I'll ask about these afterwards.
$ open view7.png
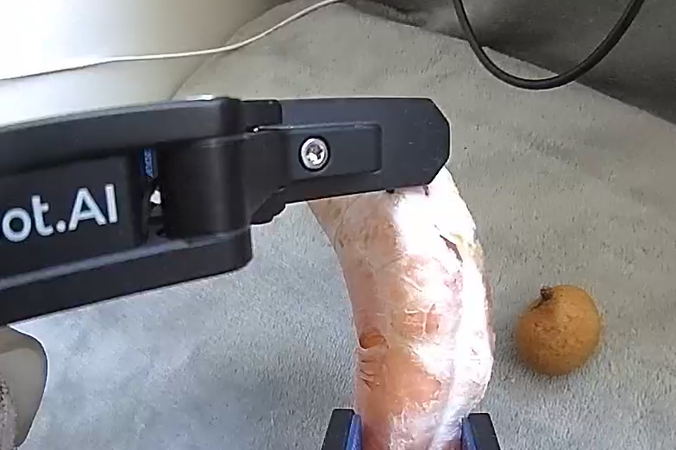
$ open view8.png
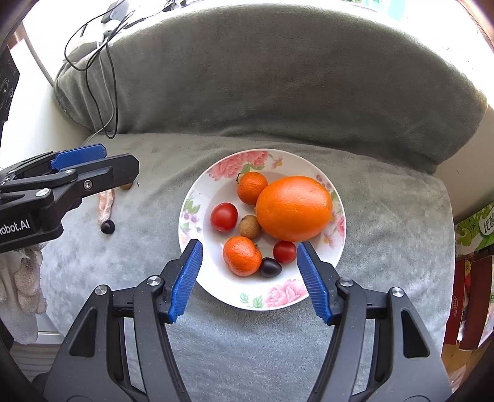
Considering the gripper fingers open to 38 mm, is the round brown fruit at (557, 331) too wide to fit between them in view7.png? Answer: no
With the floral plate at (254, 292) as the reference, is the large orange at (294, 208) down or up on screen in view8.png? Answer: up
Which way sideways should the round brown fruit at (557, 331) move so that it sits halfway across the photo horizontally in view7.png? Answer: left
